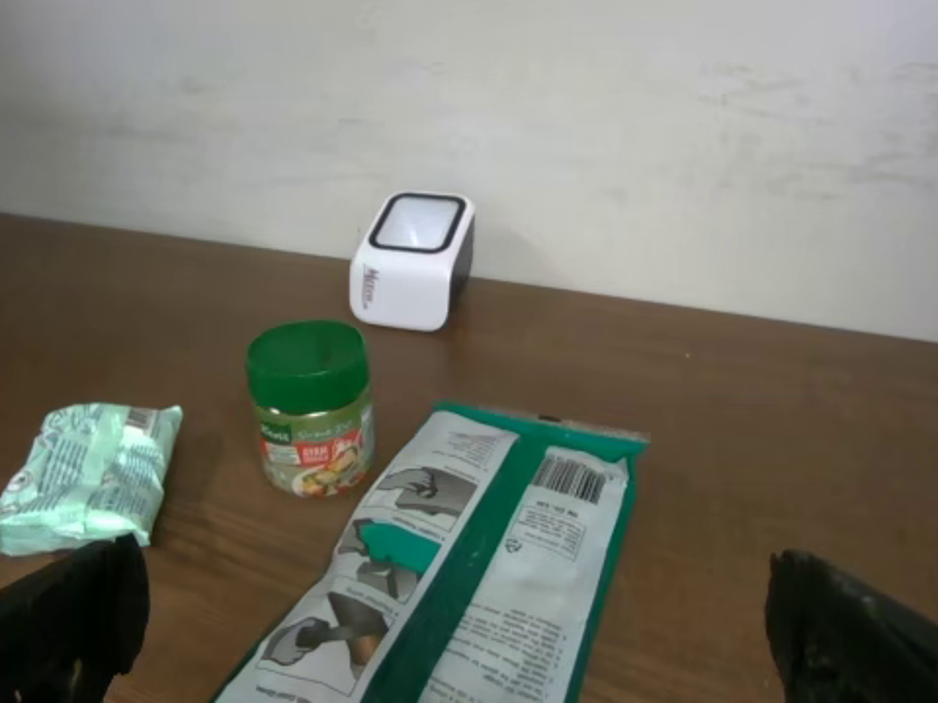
- Tell me the coordinates of the green package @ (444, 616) in the camera's frame of reference, where the axes are x right, y down, z forward, in centimeters.
= (0.1, 11.6, 27.6)
- Could you estimate the x, y, z coordinates of the jar relative to the camera? I'd like them in centimeters, and the axes are x right, y down, z forward.
= (-7.3, 0.5, 33.8)
